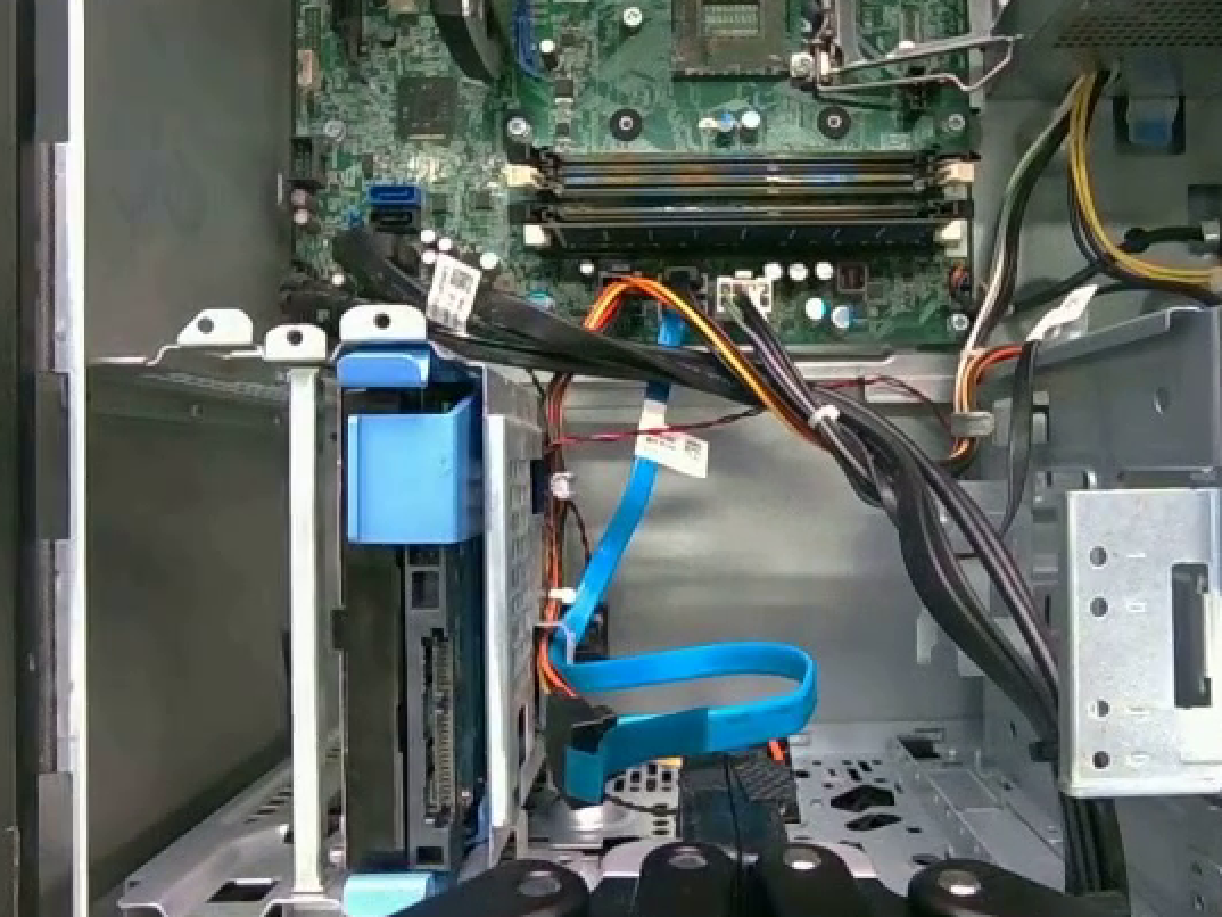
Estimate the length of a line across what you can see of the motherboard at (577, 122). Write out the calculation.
Physical size ≈ 24.6 cm
Endpoints: (296, 122), (977, 122)
Apparent size = 977 - 296 = 681 px
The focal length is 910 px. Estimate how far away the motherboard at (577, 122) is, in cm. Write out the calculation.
Depth = focal length * physical size / apparent size = 910 * 24.6 / 681 = 32.9 cm
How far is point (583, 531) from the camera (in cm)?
30.6
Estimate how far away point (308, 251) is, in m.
0.322
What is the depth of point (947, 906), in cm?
10.6
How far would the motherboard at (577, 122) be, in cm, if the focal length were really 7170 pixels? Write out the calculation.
Depth = focal length * physical size / apparent size = 7170 * 24.6 / 681 = 259.0 cm
